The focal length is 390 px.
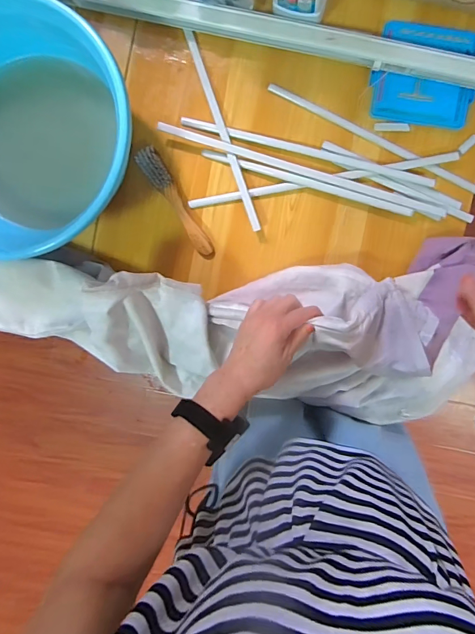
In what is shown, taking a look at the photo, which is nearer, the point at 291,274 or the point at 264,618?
the point at 264,618

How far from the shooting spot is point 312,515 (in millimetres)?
440

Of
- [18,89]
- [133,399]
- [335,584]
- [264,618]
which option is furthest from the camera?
[133,399]

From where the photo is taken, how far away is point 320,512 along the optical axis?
0.442 metres

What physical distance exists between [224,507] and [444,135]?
0.615m

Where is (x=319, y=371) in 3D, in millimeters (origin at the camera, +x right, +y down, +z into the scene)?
(137, 80, 637)

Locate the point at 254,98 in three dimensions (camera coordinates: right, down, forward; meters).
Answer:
(0.030, -0.355, 0.586)

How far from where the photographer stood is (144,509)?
0.421 meters

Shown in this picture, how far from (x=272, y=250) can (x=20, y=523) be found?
74.06 inches

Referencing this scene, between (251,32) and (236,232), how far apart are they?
0.312 metres

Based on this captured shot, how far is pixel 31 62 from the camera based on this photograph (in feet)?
1.945

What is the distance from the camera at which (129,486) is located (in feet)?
1.408

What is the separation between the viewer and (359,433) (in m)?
0.665

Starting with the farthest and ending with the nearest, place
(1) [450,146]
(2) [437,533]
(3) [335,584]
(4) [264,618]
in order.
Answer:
(1) [450,146] > (2) [437,533] > (3) [335,584] > (4) [264,618]

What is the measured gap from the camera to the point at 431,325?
551 mm

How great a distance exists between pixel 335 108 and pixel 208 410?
488 mm

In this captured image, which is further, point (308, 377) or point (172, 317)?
point (308, 377)

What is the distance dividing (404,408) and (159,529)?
425 mm

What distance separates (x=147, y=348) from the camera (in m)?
0.602

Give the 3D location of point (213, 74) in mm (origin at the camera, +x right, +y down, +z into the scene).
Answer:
(-36, -391, 581)

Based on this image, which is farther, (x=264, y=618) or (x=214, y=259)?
(x=214, y=259)

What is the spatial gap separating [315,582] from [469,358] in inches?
18.49

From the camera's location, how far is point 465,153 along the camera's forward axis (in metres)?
0.543
